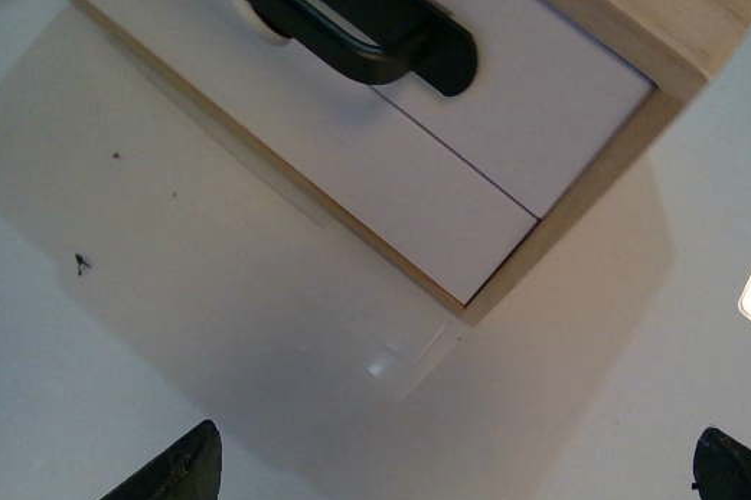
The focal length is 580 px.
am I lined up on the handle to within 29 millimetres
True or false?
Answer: False.
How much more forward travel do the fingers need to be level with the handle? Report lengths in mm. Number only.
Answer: 148
